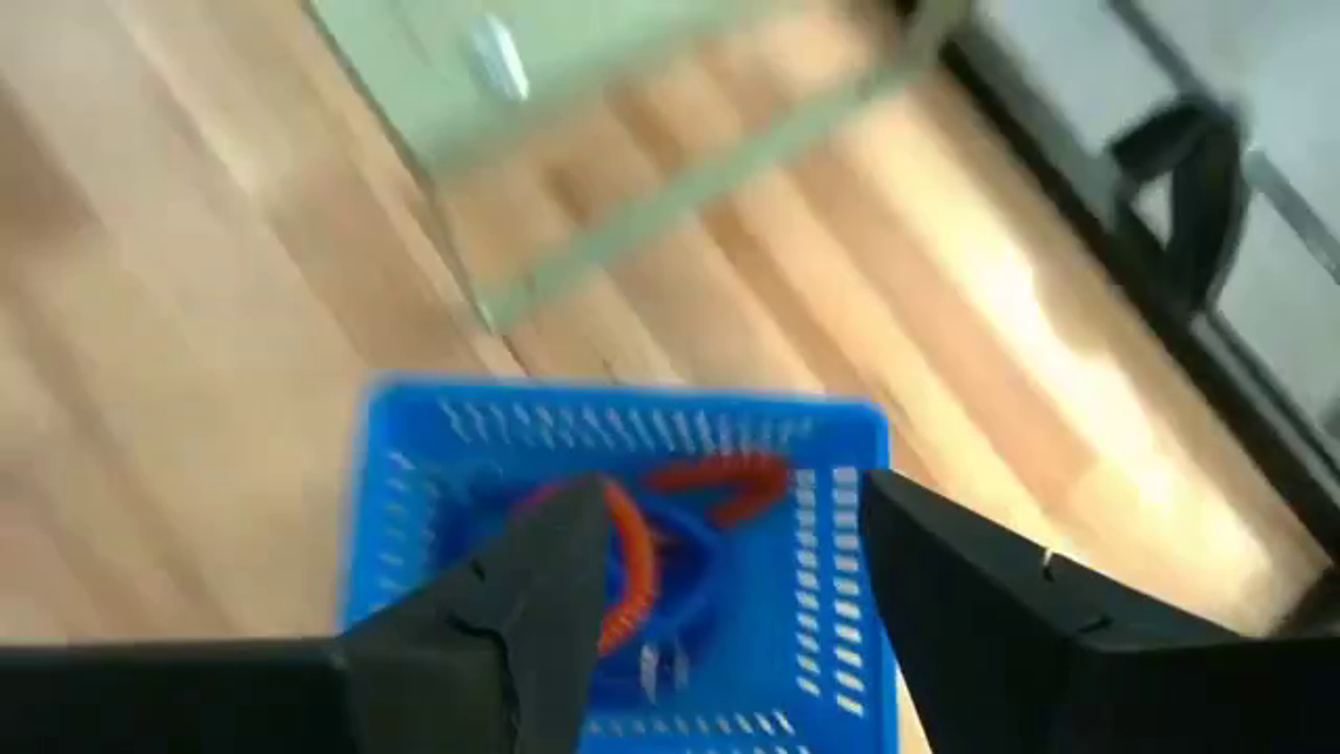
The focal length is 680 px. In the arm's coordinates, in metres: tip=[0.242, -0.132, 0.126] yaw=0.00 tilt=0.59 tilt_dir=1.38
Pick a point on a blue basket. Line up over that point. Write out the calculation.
Blue basket: pixel (467, 440)
Where the gripper would land: (666, 509)
Error right in the image ≈ -0.066 m
Error up in the image ≈ 0.021 m
Image right, in the arm's axes = (cos(yaw), sin(yaw)) = (cos(0.00), sin(0.00)) = (1.000, 0.000)
Image up, in the arm's axes = (-sin(yaw), cos(yaw)) = (0.000, 1.000)
Move = error right × image right + error up × image up = -0.066 × (1.000, 0.000) + 0.021 × (0.000, 1.000) = (-0.066, 0.021) m
Target = tip + move = (0.242, -0.132) + (-0.066, 0.021) = (0.176, -0.111) m
Length of the move = √((-0.066)² + 0.021²) = 0.069 m
Already lined up (within 0.02 m)? 0.069 ≥ 0.02, so no
